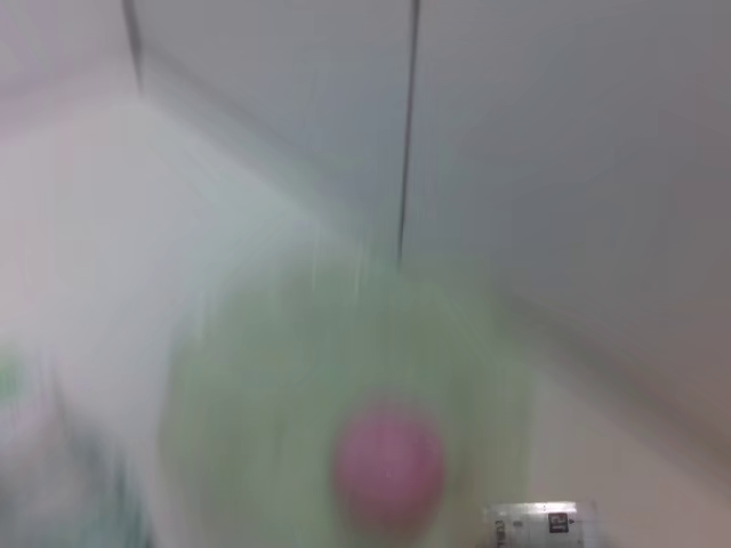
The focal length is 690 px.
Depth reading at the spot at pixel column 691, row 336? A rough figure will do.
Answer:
Approx. 0.41 m.
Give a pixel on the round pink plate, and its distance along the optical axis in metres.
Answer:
Round pink plate not found.
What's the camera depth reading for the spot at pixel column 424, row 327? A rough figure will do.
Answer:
Approx. 0.49 m.
